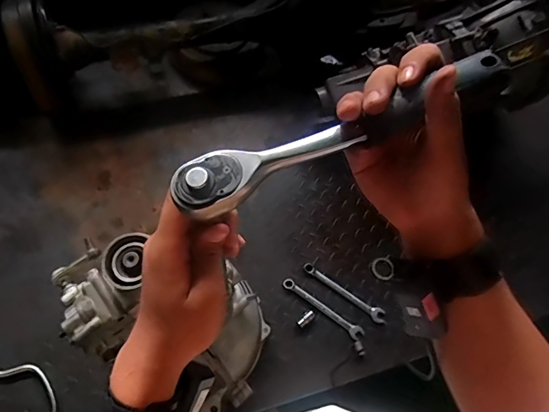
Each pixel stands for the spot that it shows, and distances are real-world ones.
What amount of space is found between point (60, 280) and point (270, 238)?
511 millimetres

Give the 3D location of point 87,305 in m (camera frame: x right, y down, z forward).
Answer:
(-0.207, 0.110, 0.461)

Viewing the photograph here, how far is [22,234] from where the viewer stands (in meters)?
0.869

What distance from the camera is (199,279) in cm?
31.2

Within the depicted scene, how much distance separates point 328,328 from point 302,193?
296 mm

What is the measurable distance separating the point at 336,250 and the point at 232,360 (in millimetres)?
370

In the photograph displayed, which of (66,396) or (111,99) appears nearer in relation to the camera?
(66,396)

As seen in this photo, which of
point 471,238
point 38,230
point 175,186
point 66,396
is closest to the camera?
point 175,186

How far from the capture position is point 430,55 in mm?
316

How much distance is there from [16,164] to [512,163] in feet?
4.060

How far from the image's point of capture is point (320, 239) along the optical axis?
97.6 cm

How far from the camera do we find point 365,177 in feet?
1.196

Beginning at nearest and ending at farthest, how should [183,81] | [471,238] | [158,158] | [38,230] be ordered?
[471,238] → [38,230] → [158,158] → [183,81]

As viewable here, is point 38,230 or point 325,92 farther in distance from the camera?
point 325,92

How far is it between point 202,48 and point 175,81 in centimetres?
11.8

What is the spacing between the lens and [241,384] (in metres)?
0.742

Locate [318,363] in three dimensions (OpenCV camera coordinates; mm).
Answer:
(84, 306, 844)

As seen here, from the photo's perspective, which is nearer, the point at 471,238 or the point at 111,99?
the point at 471,238

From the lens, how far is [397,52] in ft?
3.160

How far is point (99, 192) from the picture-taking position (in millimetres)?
924

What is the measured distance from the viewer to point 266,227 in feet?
3.185

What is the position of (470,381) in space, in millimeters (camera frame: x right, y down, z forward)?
(175, 158, 402)

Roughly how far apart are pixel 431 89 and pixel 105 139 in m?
0.854
